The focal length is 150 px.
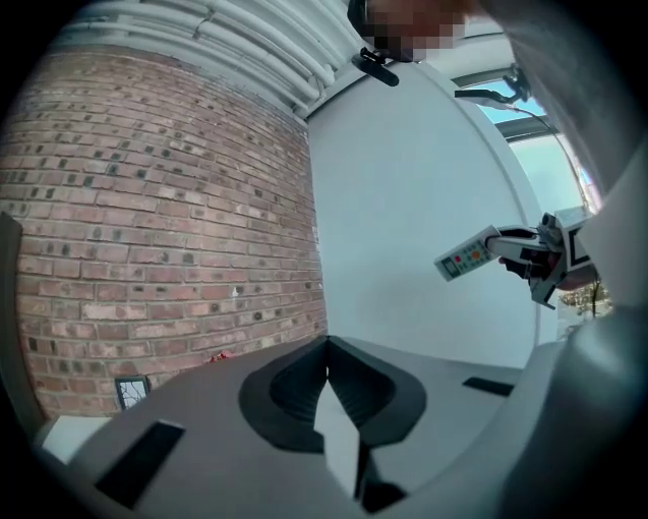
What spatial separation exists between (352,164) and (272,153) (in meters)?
0.51

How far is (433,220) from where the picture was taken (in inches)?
23.39

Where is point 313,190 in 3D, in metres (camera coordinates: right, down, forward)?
(-0.074, -0.507, 1.076)

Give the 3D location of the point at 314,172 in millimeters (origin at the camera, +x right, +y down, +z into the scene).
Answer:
(-70, -669, 1089)

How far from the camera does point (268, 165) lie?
0.79 metres

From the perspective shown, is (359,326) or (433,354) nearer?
(433,354)

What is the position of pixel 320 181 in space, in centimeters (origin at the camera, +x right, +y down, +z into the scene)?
(-2.2, -56.4, 104.3)

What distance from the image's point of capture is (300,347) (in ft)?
0.31

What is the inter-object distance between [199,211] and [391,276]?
2.883 ft

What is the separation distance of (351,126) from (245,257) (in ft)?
3.73

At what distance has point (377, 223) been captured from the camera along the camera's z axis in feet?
2.52

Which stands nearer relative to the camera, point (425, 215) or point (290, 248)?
point (425, 215)

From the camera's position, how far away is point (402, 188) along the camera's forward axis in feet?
2.27

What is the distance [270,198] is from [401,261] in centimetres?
73.5

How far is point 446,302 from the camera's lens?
1.767 feet

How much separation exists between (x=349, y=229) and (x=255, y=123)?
925mm

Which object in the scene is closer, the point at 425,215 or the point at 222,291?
the point at 222,291

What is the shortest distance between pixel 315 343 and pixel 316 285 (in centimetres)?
82.8

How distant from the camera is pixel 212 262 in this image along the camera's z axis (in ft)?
1.66

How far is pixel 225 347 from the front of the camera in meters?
0.47

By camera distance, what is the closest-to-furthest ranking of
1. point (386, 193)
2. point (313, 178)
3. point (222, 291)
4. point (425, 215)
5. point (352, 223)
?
1. point (222, 291)
2. point (425, 215)
3. point (386, 193)
4. point (352, 223)
5. point (313, 178)

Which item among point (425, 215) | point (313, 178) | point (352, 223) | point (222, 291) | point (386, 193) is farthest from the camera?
point (313, 178)

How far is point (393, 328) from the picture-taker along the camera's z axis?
675 millimetres
